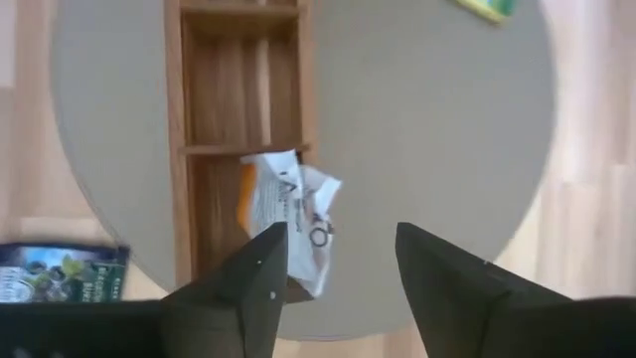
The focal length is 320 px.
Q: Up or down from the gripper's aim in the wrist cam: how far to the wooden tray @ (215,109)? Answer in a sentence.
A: Measured in the wrist cam image, the wooden tray @ (215,109)'s vertical distance from the end effector's aim line is 2.5 centimeters up.
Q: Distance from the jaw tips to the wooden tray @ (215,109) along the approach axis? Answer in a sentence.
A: The approach depth from the fingertips to the wooden tray @ (215,109) is about 12.0 centimeters.
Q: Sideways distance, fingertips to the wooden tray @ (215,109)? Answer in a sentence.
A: Seen from the wrist camera, the wooden tray @ (215,109) is offset from the fingertips by 7.7 centimeters to the left.
